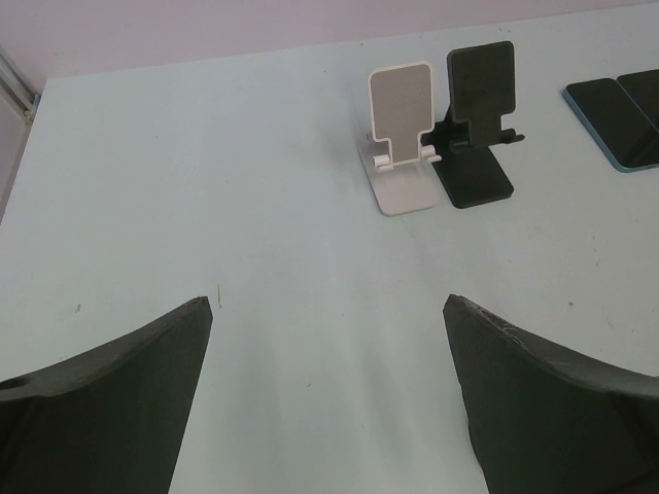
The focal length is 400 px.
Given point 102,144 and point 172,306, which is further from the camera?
point 102,144

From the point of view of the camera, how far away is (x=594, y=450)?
0.063 meters

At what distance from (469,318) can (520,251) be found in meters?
0.322

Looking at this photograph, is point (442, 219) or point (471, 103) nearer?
point (471, 103)

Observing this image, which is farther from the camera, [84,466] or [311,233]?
[311,233]

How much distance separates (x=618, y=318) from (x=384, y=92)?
302 mm

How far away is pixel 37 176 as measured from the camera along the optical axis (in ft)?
1.562

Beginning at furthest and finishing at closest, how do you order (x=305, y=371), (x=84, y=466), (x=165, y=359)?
(x=305, y=371), (x=165, y=359), (x=84, y=466)

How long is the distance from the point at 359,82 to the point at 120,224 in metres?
0.353

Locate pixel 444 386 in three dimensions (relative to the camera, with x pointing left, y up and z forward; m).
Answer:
(-0.095, -0.116, 0.342)

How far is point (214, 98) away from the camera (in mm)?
539

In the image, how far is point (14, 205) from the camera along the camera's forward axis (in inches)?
17.89

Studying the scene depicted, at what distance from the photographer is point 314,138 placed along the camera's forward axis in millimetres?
495

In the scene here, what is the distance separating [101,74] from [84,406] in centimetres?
63.9

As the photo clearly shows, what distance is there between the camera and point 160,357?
0.347ft

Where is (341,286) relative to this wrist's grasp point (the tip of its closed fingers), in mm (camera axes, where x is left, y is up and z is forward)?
(-10, -18, 242)

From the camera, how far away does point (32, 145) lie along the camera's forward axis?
503 mm

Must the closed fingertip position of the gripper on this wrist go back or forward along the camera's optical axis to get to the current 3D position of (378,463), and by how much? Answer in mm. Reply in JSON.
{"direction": "forward", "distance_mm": 164}

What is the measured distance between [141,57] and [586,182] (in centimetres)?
60.1

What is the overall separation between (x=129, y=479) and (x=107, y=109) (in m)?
0.565

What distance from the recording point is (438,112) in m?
0.515

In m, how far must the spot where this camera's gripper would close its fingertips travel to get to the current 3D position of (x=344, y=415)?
0.218

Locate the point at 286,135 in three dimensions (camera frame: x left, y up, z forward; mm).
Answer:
(58, 143, 498)

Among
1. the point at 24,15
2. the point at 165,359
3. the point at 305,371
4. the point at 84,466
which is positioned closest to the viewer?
the point at 84,466

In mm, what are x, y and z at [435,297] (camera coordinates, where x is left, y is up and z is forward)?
(-97, -45, 383)

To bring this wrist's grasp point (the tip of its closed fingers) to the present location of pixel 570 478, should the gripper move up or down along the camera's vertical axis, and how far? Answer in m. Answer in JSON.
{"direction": "down", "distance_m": 0.023}

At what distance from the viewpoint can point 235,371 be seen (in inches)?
13.88
